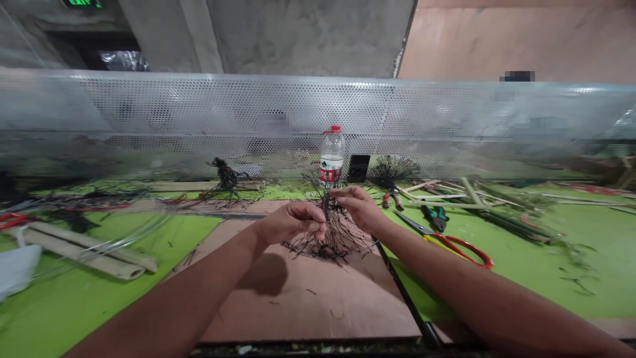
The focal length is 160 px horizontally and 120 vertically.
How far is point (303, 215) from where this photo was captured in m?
0.276

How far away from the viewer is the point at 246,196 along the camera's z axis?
58.7cm

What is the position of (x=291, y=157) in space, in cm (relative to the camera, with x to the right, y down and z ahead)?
(-17.1, -20.1, 107.6)

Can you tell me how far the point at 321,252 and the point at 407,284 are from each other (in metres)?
0.168

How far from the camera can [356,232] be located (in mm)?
402

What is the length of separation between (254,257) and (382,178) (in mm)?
590

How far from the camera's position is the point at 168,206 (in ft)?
1.762

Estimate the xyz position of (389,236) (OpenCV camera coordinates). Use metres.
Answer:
(0.134, 0.139, 0.288)

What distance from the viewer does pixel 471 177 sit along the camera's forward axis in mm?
846

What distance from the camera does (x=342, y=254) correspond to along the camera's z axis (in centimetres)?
33.7

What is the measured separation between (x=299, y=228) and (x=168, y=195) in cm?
65.5

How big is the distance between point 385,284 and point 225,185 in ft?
1.913

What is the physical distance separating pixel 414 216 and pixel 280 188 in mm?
501

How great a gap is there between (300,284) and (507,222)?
621mm

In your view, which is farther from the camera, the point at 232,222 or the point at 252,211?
the point at 252,211

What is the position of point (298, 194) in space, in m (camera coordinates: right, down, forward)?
(-0.071, 0.079, 0.617)

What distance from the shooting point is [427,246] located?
25.8 cm

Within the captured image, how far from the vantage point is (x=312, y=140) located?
3.406 feet

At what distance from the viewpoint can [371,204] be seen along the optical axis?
12.53 inches
